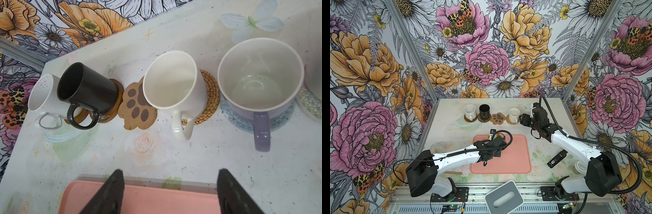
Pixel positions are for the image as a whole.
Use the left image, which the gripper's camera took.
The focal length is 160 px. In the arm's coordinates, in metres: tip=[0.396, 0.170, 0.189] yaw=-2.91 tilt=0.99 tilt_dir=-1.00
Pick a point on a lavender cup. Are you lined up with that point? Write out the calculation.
Lavender cup: at (260, 76)
Spot straight below the gripper: (221, 170)
Error right in the picture ≈ 0.081 m
Error up in the picture ≈ 0.129 m
Picture right, in the arm's axes = (cos(yaw), sin(yaw)) = (cos(-2.91), sin(-2.91)) = (-0.973, -0.230)
Picture up, in the arm's axes = (-sin(yaw), cos(yaw)) = (0.230, -0.973)
Move = error right * picture right + error up * picture up = 0.081 * (-0.973, -0.230) + 0.129 * (0.230, -0.973) = (-0.049, -0.144) m
Target = tip + move = (0.396, 0.170) + (-0.049, -0.144) = (0.347, 0.026) m
Distance to move = sqrt((-0.049)^2 + (-0.144)^2) = 0.152 m
Lined up (within 0.02 m)? 0.152 >= 0.02, so no
